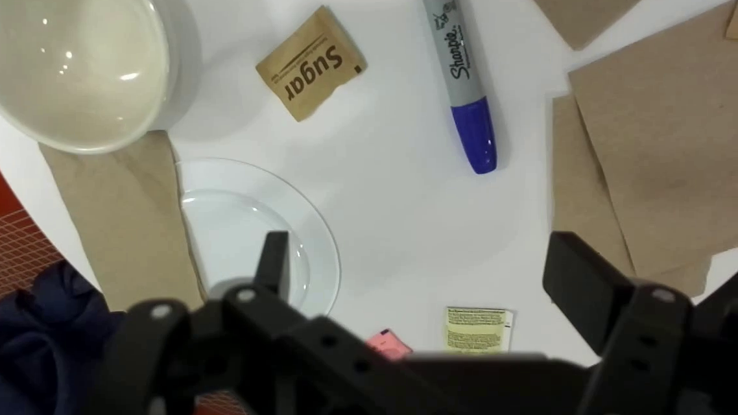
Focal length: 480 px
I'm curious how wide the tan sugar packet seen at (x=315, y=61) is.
Roughly 0.06 m.
